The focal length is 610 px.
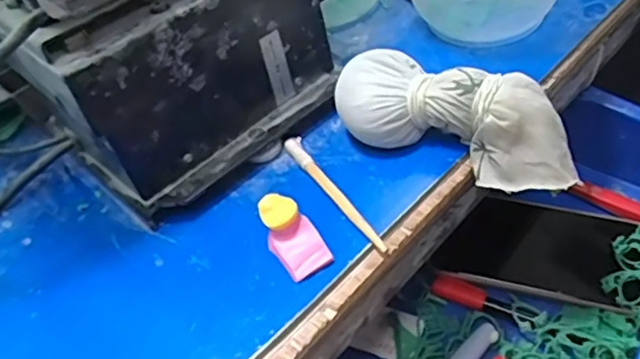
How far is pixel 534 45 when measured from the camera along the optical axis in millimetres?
412

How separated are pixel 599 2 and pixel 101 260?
0.376 meters

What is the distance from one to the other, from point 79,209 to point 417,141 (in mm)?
206

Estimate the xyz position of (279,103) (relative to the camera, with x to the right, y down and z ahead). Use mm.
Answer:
(-25, -49, 395)

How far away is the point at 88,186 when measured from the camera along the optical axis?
40.3cm

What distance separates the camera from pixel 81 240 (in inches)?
14.66

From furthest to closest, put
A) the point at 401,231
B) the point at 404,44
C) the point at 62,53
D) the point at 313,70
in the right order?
the point at 404,44 → the point at 313,70 → the point at 401,231 → the point at 62,53

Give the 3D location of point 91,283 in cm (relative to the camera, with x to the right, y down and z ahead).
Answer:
(-11.9, 5.4, 34.8)

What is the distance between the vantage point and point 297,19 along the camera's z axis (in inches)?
14.61

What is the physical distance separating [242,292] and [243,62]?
5.15 inches

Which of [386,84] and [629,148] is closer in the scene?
[386,84]

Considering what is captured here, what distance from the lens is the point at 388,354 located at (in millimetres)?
430

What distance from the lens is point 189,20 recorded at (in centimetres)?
31.9

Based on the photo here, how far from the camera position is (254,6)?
342 millimetres

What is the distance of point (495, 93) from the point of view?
1.077ft

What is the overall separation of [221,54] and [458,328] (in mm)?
250

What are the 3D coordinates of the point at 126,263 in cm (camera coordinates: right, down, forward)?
(-10.3, 4.5, 35.2)

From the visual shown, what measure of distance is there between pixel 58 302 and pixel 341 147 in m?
0.172

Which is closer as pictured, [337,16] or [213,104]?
[213,104]

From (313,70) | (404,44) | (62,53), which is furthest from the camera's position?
(404,44)

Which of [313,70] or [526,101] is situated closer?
[526,101]

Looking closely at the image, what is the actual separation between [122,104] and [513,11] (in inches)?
10.47

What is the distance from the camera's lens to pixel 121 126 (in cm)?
32.3
